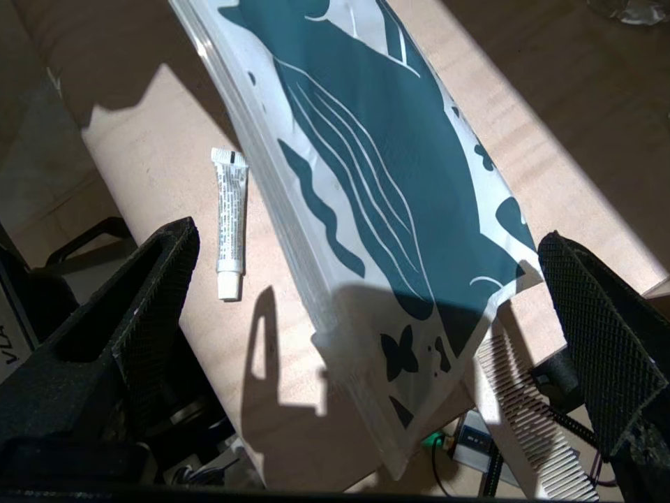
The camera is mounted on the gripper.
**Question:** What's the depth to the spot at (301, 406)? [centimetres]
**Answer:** 20.3 centimetres

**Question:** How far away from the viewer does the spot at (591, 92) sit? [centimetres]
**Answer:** 21.9 centimetres

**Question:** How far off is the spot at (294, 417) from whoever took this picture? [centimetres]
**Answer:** 20.2 centimetres

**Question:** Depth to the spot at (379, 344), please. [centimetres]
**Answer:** 10.4 centimetres

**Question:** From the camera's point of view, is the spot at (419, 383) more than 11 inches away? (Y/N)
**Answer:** N

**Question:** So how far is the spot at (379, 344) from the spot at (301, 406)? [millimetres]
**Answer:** 113 millimetres

